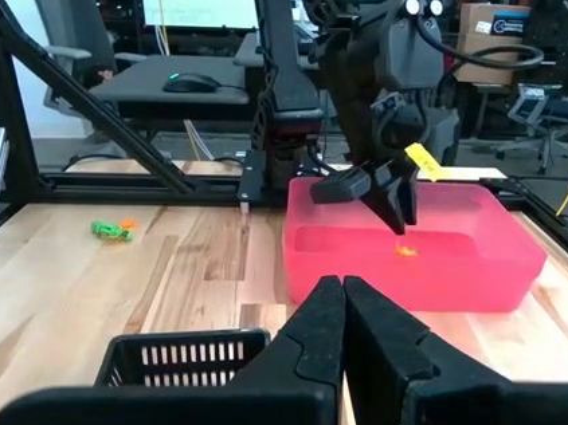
Q1. Say which is nearer to the lens: the spot at (94, 32) or the spot at (212, 296).
A1. the spot at (212, 296)

Q2. Which of these two is further from the camera: the spot at (218, 23), the spot at (70, 187)?
A2. the spot at (218, 23)

Q3. Could you estimate how far the spot at (120, 142) is from the camera in cm? Round it.
A3. 60 cm

Q4. Give me the depth of the spot at (412, 203). In cm, please. Round it.
A4. 47 cm

